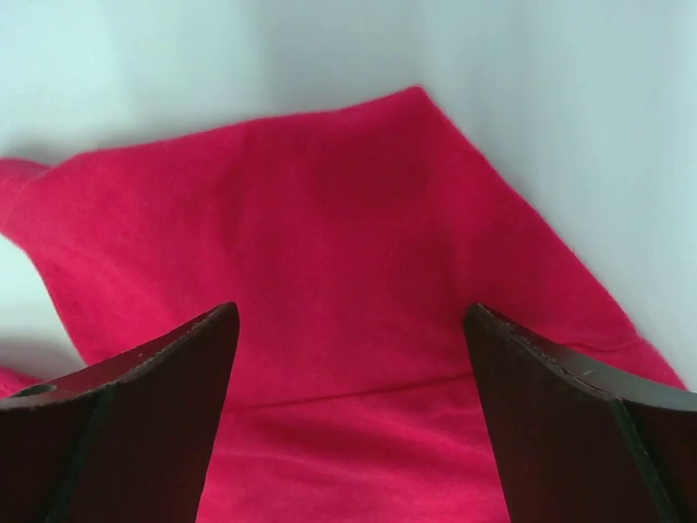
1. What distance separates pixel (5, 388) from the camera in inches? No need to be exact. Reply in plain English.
The camera is 8 inches from pixel (5, 388).
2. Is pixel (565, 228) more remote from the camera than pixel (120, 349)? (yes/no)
No
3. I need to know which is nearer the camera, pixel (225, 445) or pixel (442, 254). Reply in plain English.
pixel (442, 254)
